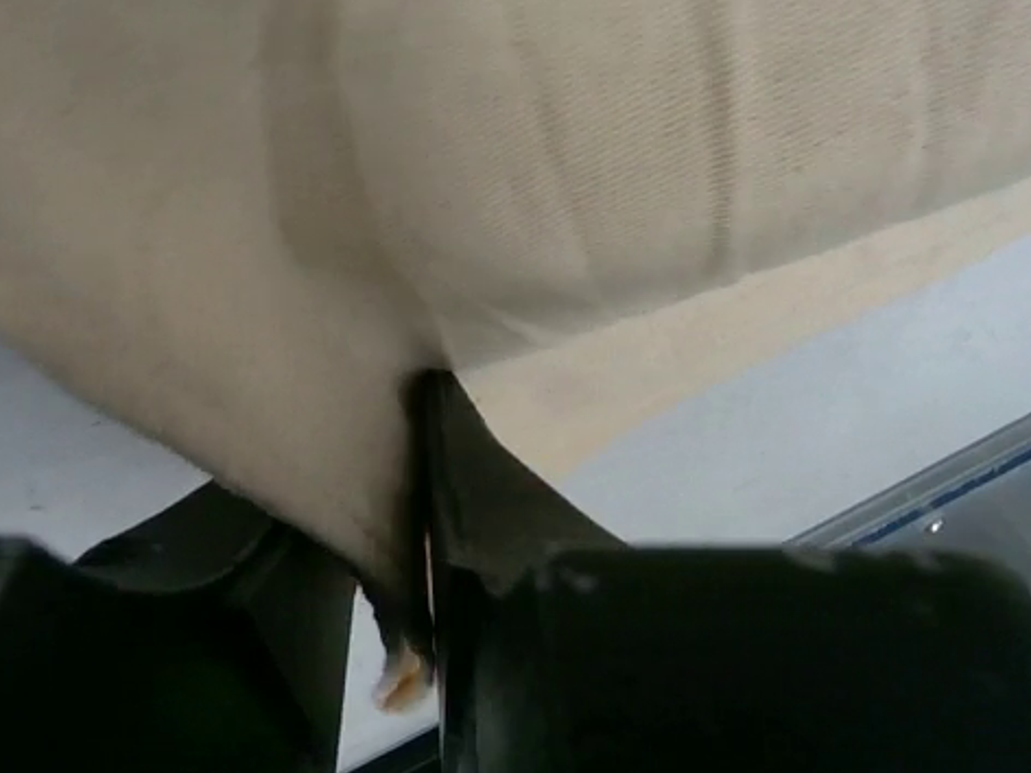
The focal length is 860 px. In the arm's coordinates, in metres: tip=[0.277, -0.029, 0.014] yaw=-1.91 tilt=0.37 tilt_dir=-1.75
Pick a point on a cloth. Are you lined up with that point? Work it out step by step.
Cloth: pixel (280, 84)
Where the gripper would land: (395, 380)
Offset right in the image ≈ -0.013 m
Offset up in the image ≈ 0.067 m
Image right, in the arm's axes = (cos(yaw), sin(yaw)) = (cos(-1.91), sin(-1.91)) = (-0.333, -0.943)
Image up, in the arm's axes = (-sin(yaw), cos(yaw)) = (0.943, -0.333)
Move = offset right × image right + offset up × image up = -0.013 × (-0.333, -0.943) + 0.067 × (0.943, -0.333) = (0.068, -0.010) m
New position = tip + move = (0.277, -0.029) + (0.068, -0.010) = (0.345, -0.039) m
Distance to move = √(0.068² + (-0.010)²) = 0.069 m
Lined up (within 0.02 m)? 0.069 ≥ 0.02, so no
